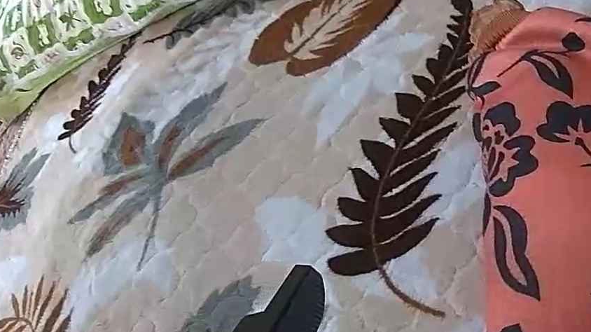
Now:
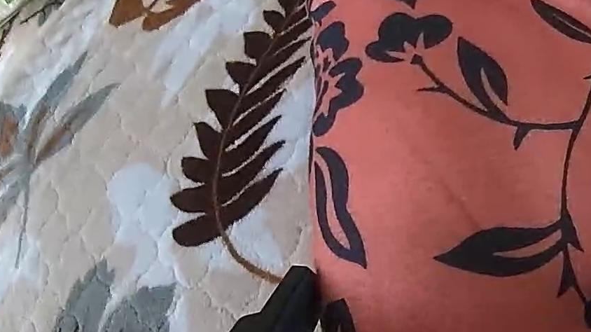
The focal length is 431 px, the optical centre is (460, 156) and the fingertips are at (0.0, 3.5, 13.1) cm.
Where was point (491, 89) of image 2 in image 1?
out of view
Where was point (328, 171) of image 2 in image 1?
[508, 225]
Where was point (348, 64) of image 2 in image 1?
[522, 140]
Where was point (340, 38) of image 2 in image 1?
[511, 117]
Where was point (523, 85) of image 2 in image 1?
out of view
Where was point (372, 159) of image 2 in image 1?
[546, 217]
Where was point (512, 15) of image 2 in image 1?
out of view
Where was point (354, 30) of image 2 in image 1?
[524, 112]
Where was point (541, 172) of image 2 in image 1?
out of view
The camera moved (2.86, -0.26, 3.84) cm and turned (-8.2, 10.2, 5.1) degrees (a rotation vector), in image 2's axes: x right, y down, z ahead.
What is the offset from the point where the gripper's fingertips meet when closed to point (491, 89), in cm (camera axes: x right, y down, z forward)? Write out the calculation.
In image 1: out of view, so can't triangulate
Depth by eye ≈ 12.4 cm
Right of the camera = (x - centre x) × depth / focal length = (491 - 460) × 12.4 / 431 = 0.9 cm
Down from the camera = (y - centre y) × depth / focal length = (89 - 156) × 12.4 / 431 = -1.9 cm
Offset = (right, down, depth) - fingertips = (0.9, -1.9, 12.4) - (0.0, 3.5, 13.1) = (0.9, -5.4, -0.7) cm
Between the fingers? no
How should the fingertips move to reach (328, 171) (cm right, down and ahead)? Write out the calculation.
In image 1: (508, 225)
Lens distortion: small
With the camera's turn undone = (508, 225) rotated by (8.2, -10.2, -5.1) degrees = (434, 161)
Parallax in x = 434 - 328 = 106 px
Pixels from centre = 434 - 460 = -26 px
Depth = (focal length × move right - pixels from centre × move ahead) / parallax = (431 × 2.86 - (-26) × 3.84) / 106 = (1232.66 - (-99.84)) / 106 = 1332.5 / 106 = 12.6 cm
Right of the camera ≈ -4.0 cm
Down from the camera ≈ 0.5 cm
Offset = (right, down, depth) - fingertips = (-4.0, 0.5, 12.6) - (0.0, 3.5, 13.1) = (-4.0, -3.0, -0.5) cm
Between the fingers? no
